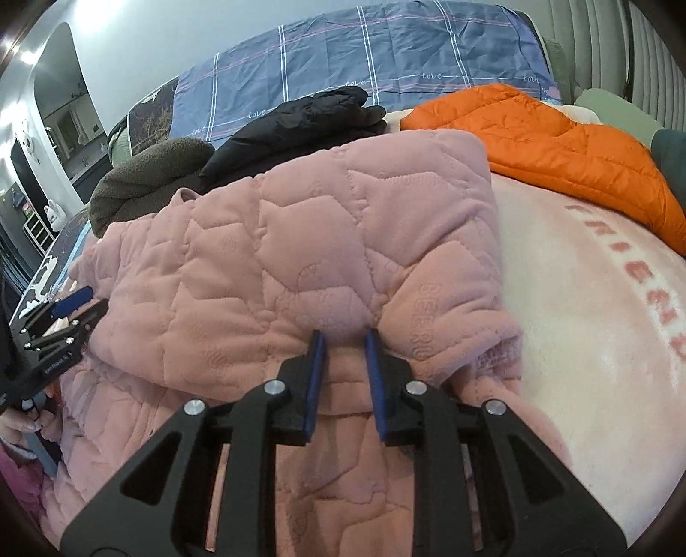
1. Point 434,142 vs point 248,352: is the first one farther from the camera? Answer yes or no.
Yes.
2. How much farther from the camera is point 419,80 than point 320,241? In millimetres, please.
538 millimetres.
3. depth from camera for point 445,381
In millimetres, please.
92 millimetres.
